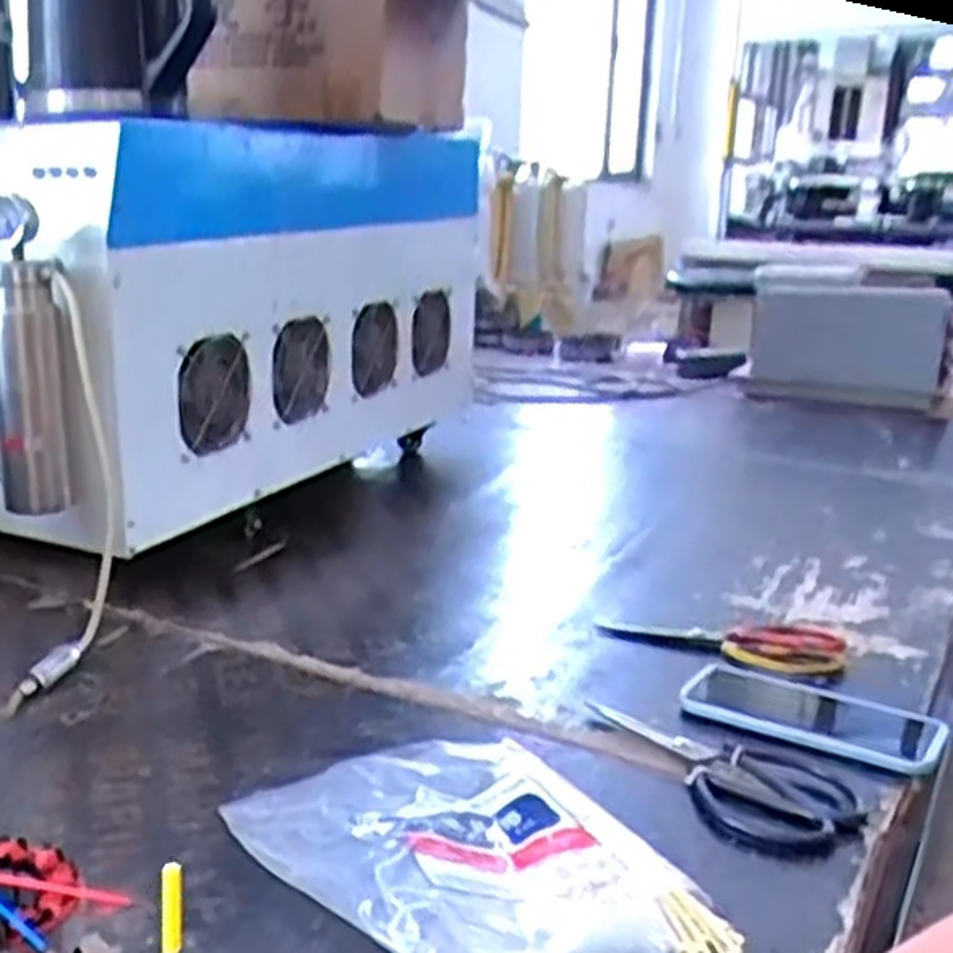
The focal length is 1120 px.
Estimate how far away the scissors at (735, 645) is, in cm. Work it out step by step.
Edges: (602, 633), (839, 634)
Physical size across the view ~ 19.8 cm
Size in pixels = sqrt((839 - 602)**2 + (634 - 633)**2) = 237 px
Distance from the camera = focal length * physical size / size in pixels = 1120 * 19.8 / 237 = 93.6 cm
